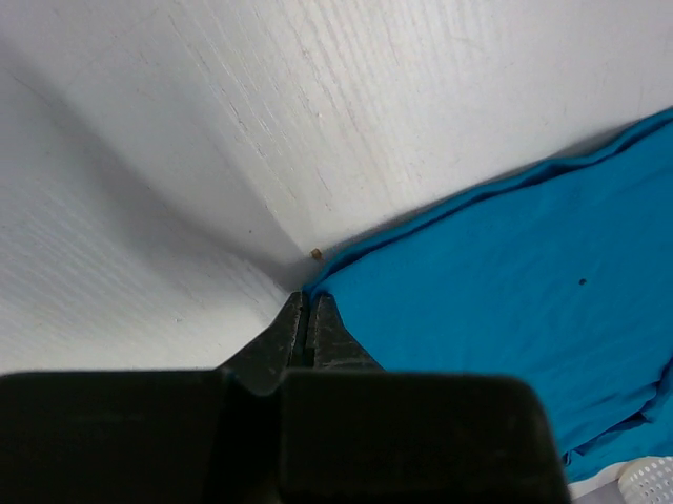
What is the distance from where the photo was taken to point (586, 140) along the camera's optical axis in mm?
147

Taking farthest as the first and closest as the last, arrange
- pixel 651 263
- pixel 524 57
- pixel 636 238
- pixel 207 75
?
pixel 651 263 → pixel 636 238 → pixel 524 57 → pixel 207 75

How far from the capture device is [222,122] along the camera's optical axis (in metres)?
0.106

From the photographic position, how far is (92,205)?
111mm

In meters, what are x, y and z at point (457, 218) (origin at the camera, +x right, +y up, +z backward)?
(0.047, 0.014, -0.151)

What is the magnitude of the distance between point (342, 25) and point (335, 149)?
3.3 centimetres

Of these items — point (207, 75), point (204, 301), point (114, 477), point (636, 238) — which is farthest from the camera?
point (636, 238)

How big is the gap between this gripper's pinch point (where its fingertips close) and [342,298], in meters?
0.017

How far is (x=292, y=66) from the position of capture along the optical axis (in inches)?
4.03

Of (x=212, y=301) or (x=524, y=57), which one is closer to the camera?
(x=524, y=57)

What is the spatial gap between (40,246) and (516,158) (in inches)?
6.02

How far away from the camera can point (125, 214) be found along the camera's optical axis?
116 mm

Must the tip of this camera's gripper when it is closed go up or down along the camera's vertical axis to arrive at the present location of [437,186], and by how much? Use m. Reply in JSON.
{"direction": "up", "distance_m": 0.041}

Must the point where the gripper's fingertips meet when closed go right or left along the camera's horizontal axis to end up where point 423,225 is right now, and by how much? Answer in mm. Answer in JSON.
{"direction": "right", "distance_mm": 40}

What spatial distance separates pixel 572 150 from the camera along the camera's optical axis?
14.9 cm

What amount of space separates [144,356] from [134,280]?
0.040 m

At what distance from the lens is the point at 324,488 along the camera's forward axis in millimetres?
29

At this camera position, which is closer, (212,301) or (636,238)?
(212,301)

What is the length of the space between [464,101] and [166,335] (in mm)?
130

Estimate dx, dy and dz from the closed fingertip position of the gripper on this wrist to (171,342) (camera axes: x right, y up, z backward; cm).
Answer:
(-5.4, -1.6, -0.7)

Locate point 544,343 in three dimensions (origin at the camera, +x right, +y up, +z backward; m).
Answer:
(0.129, -0.053, -0.246)

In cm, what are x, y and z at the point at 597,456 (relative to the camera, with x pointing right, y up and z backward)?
(32.0, -23.8, -48.4)

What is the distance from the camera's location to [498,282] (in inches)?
7.37

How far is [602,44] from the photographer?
12.3cm

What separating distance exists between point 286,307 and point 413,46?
81 mm

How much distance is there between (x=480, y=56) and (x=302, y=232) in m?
0.074

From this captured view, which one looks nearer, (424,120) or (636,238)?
(424,120)
